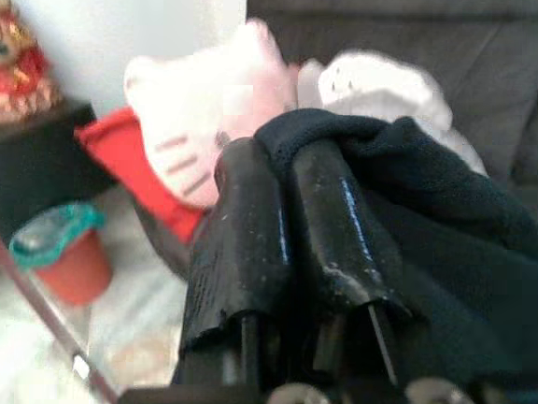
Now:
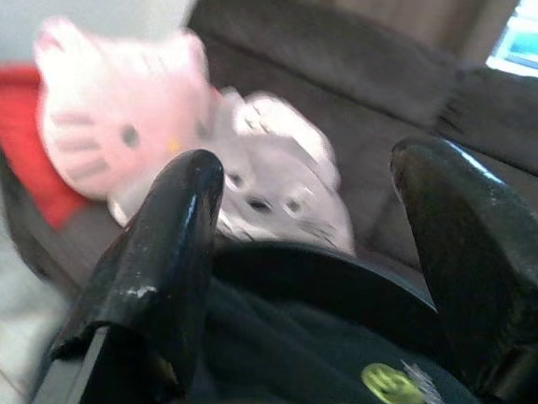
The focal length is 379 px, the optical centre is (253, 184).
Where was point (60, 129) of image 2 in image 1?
[162, 155]
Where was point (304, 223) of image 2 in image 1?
hidden
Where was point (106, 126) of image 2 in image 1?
[198, 139]
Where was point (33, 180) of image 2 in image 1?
[156, 205]
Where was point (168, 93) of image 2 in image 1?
[246, 88]
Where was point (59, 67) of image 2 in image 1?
[145, 100]
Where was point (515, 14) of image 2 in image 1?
out of view
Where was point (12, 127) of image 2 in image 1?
[127, 165]
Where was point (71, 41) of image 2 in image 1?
[148, 73]
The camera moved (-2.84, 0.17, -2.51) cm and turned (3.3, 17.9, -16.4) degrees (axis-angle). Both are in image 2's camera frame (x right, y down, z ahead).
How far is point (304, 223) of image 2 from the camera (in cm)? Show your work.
Match in image 1: hidden, so can't triangulate
Depth by eye ≈ 72.9 cm
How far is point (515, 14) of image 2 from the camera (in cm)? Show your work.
Match in image 1: out of view, so can't triangulate
Depth by eye ≈ 101.7 cm
